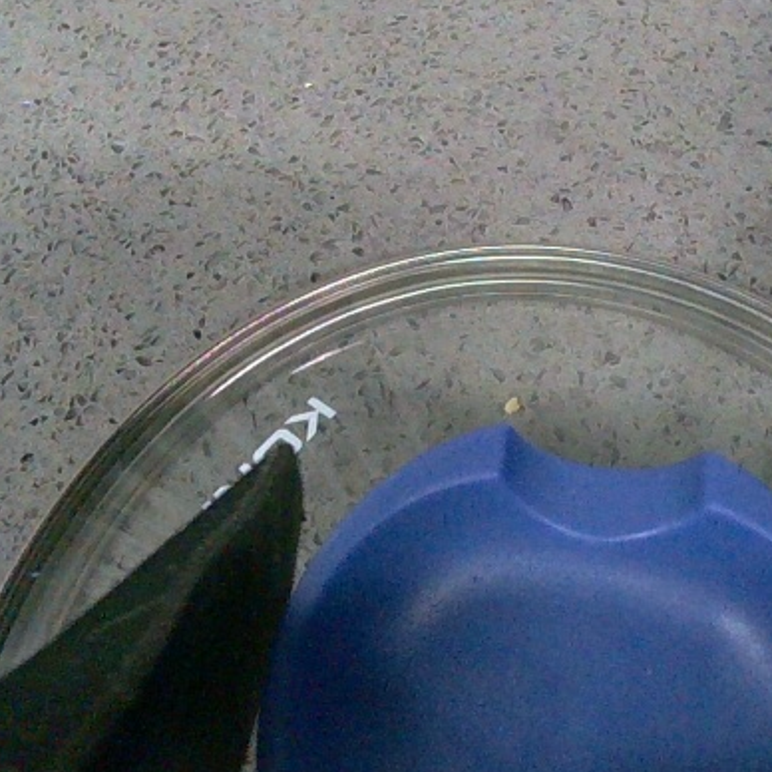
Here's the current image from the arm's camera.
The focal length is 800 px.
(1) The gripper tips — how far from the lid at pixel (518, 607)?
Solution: 2.3 centimetres
